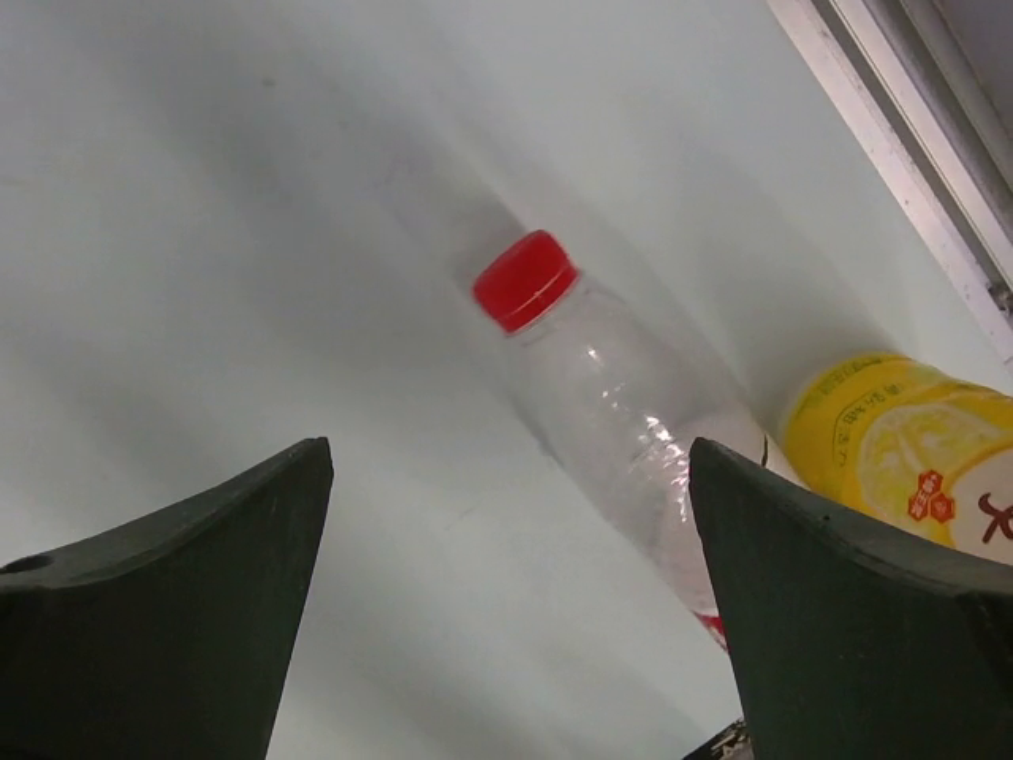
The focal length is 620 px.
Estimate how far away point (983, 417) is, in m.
0.184
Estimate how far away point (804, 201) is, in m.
0.232
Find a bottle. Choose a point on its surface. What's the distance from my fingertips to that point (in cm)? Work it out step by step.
Where the fingertips would meet: pixel (508, 454), depth ≈ 14.9 cm
Bottle: pixel (624, 396), depth ≈ 23.2 cm
Forward = object depth - fingertip depth = 23.2 - 14.9 = 8.3 cm
Right of the fingertips ≈ 4.3 cm
Down from the fingertips ≈ -1.2 cm
Distance = √(forward² + right² + down²) = √(8.3² + 4.3² + (-1.2)²) = 9.4 cm
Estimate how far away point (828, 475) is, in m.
0.224
